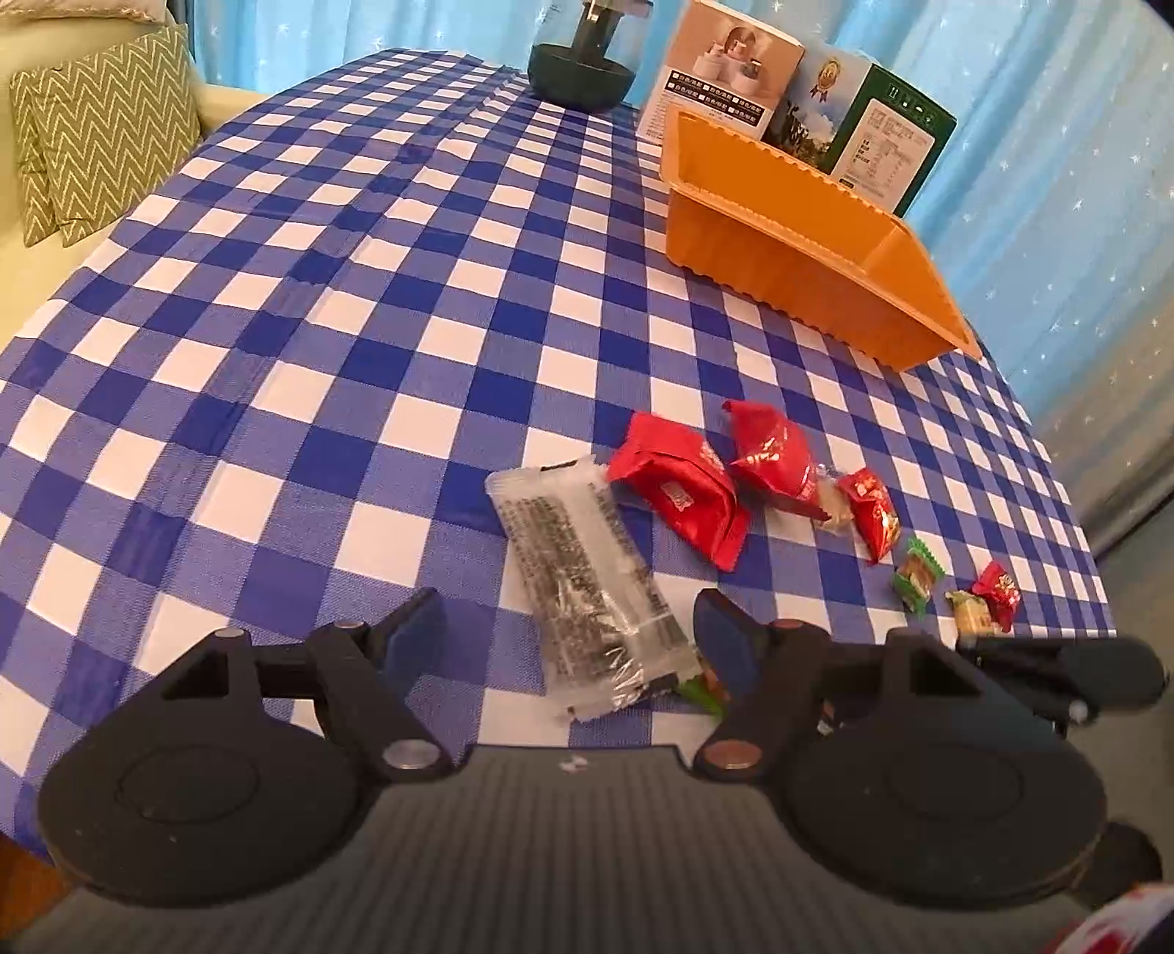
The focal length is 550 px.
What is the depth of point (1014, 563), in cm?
28.5
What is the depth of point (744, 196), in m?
0.443
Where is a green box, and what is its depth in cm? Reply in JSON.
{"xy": [853, 120], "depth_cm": 40.8}
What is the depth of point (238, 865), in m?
0.036
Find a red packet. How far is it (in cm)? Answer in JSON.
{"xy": [666, 461], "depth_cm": 20.4}
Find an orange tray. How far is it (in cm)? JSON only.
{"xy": [894, 299], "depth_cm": 30.2}
